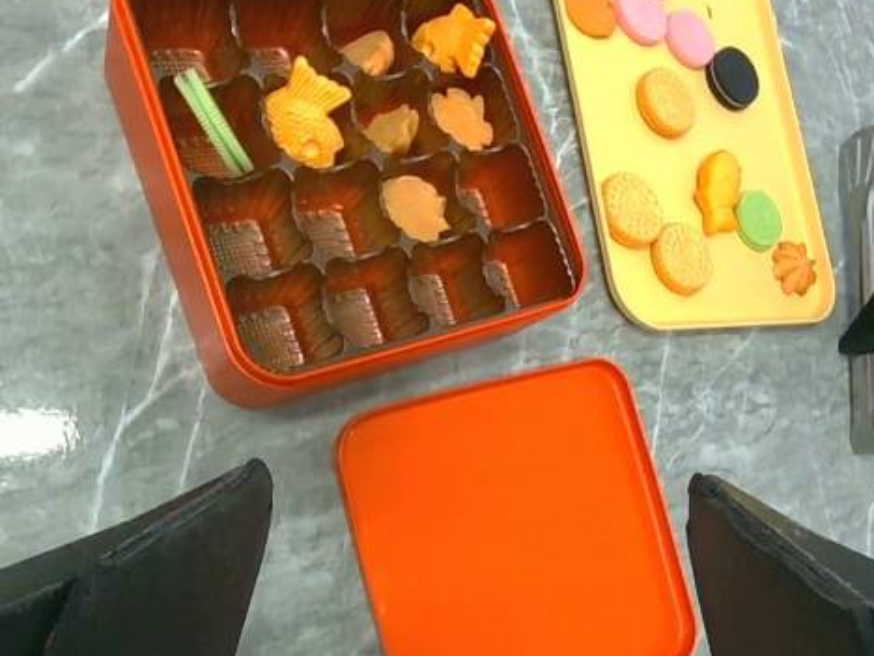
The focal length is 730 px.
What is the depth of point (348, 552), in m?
0.35
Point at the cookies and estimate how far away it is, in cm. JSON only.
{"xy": [667, 101], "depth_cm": 50.0}
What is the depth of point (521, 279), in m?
0.39
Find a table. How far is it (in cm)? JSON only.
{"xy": [23, 322], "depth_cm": 29.5}
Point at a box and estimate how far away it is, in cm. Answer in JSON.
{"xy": [191, 236], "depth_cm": 28.6}
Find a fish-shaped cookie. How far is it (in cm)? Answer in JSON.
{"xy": [718, 189], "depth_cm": 50.4}
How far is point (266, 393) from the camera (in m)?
0.30
